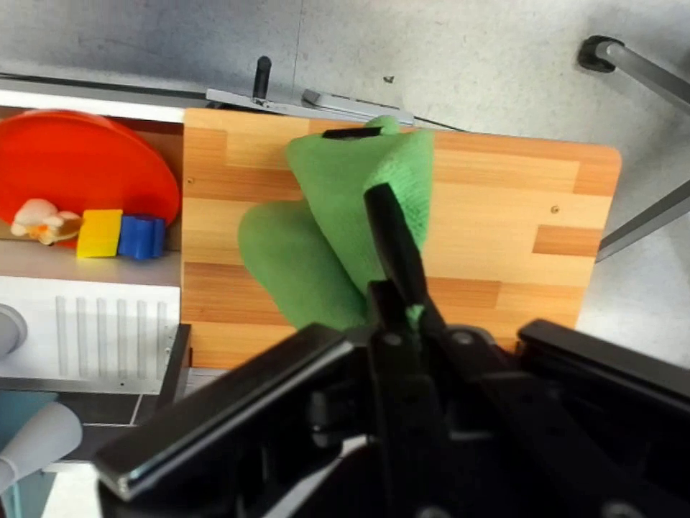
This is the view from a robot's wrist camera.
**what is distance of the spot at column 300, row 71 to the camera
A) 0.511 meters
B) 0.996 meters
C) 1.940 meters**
B

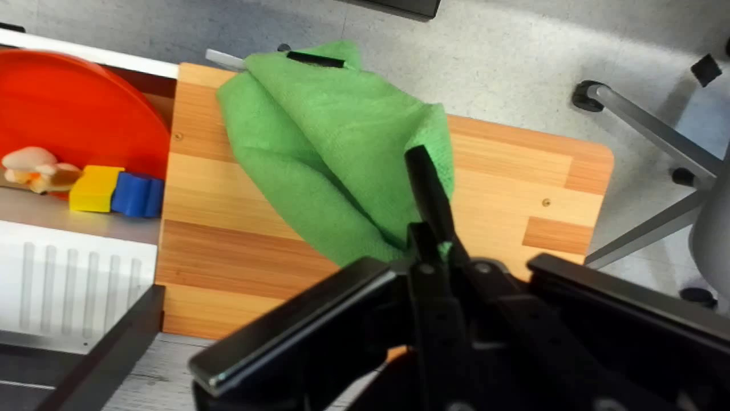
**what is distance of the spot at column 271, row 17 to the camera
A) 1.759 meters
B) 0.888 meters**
B

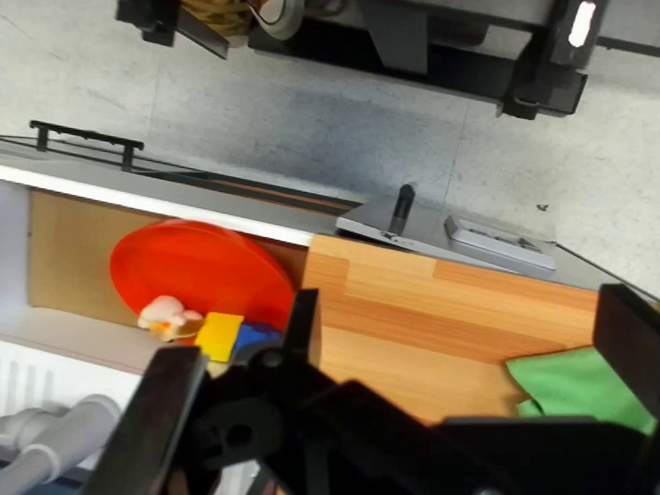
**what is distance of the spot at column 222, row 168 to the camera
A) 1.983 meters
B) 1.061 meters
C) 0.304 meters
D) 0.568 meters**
B

